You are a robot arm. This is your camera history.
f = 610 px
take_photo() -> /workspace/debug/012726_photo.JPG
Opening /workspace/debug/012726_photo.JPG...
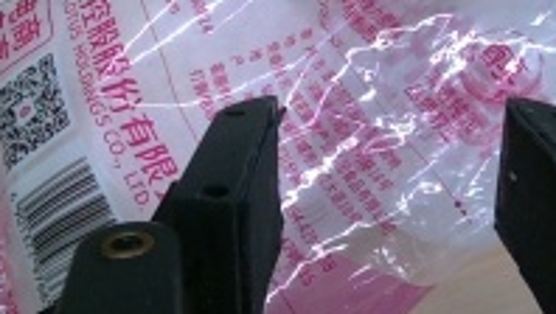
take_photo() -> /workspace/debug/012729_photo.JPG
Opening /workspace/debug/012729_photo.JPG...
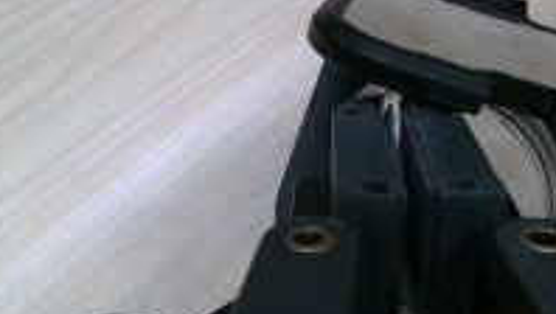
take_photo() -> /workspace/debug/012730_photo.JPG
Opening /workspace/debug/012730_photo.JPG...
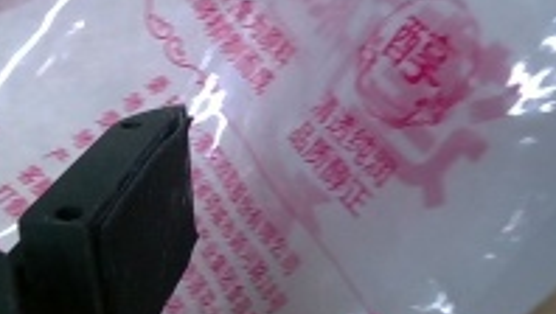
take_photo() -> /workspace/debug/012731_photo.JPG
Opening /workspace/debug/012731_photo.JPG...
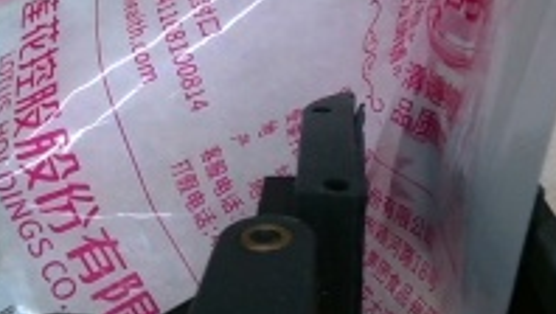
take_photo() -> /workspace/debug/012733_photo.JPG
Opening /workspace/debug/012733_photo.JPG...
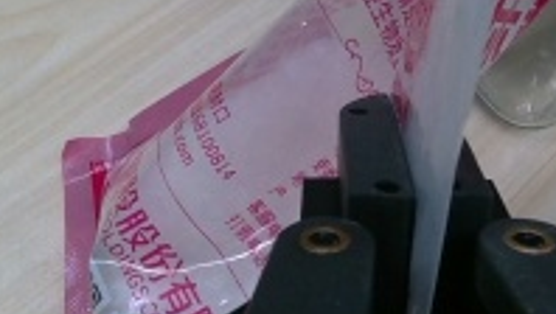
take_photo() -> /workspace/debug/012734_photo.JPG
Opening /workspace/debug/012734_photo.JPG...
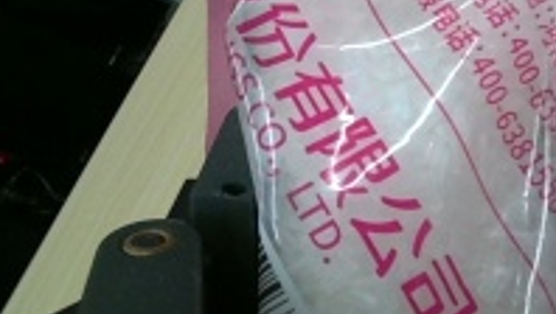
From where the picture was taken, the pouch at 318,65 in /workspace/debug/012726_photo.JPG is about 0.15 meters away.
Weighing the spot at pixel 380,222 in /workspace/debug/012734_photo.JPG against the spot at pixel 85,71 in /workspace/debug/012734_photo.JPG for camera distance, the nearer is the spot at pixel 380,222 in /workspace/debug/012734_photo.JPG.
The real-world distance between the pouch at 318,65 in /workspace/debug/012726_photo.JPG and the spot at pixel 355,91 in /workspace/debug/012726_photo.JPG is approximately 0.01 meters.
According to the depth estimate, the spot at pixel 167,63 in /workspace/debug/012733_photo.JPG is 0.23 meters from the camera.
